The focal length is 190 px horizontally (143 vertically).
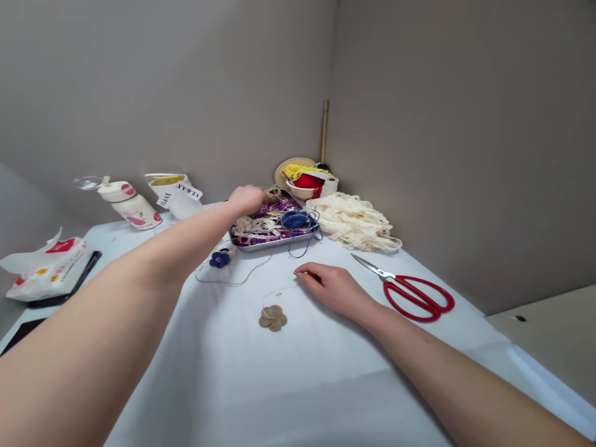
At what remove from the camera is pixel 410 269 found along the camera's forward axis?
1.340ft

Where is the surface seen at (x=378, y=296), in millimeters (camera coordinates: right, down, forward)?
(132, 166, 362)

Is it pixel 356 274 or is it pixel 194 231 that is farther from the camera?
pixel 356 274

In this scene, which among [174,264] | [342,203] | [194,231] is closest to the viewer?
[174,264]

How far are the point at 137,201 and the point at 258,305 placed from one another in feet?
1.498

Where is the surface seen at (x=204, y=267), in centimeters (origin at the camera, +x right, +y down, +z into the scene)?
(-20.3, 12.9, 39.0)

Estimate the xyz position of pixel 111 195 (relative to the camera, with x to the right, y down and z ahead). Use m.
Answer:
(-0.448, -0.092, 0.387)

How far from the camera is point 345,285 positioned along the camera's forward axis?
29.7 centimetres

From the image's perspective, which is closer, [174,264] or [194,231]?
[174,264]

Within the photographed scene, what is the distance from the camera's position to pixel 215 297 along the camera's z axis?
1.100 ft

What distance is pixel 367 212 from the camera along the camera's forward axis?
439 millimetres

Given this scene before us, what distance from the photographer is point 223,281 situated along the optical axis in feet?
1.197

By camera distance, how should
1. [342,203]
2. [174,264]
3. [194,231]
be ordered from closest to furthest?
[174,264] → [194,231] → [342,203]

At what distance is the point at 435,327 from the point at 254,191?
420mm

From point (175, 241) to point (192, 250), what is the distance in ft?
0.089

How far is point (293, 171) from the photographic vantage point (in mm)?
574

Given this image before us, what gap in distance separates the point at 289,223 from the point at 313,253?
0.334ft

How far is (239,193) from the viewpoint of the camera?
0.406 metres

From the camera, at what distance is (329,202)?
0.493 m

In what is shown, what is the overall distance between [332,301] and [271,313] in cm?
10.4

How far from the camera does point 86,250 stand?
377mm

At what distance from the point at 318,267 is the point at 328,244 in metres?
0.138
